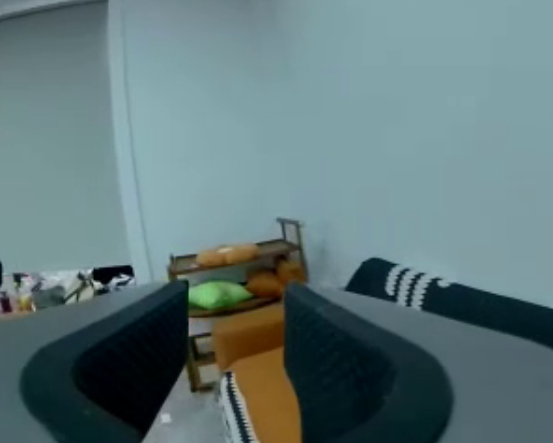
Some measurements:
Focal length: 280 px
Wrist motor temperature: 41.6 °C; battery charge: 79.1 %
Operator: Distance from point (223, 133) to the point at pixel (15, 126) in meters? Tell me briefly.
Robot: The distance is about 1.44 meters.
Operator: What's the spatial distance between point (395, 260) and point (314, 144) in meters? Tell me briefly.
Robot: I get 0.68 meters.
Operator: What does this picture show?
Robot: Two dark gripper fingers in the foreground point toward a room corner with pale walls, an orange sofa with a dark striped cover, a wooden shelf holding green and orange cushions, and a cluttered surface on the left.
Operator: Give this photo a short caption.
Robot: Gripper facing an orange sofa and wooden shelf
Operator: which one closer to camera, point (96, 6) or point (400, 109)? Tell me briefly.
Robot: I'd say point (400, 109).
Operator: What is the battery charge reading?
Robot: 79.1 %
